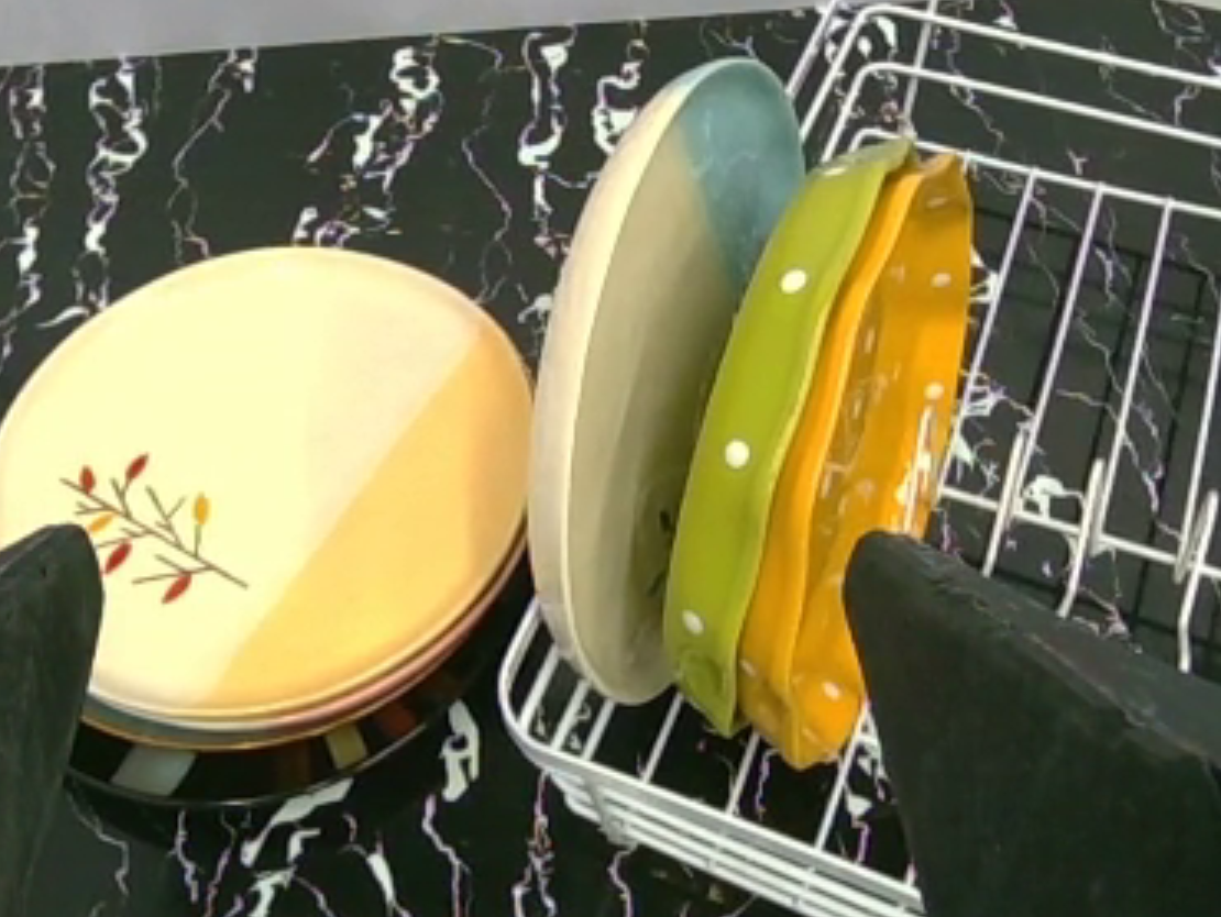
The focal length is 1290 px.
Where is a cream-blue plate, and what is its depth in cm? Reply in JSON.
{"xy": [645, 377], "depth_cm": 36.2}
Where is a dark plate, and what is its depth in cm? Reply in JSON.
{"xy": [235, 757], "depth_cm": 43.7}
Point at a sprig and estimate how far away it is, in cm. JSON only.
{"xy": [153, 522], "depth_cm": 46.5}
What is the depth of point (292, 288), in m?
0.52
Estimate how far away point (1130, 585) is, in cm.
48.6
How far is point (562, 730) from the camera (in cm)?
41.8
